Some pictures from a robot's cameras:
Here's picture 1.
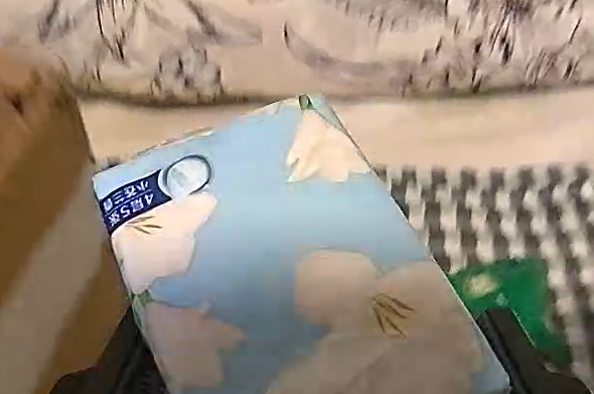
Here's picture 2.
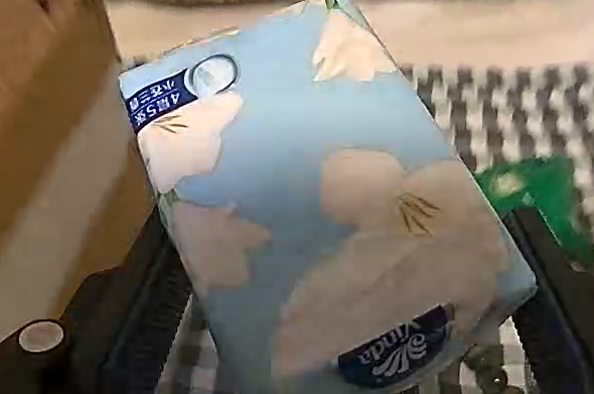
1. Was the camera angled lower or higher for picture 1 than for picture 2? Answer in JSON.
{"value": "higher"}
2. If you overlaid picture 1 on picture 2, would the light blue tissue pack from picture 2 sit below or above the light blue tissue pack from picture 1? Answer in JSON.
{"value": "above"}
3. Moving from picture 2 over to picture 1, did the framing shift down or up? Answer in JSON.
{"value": "up"}
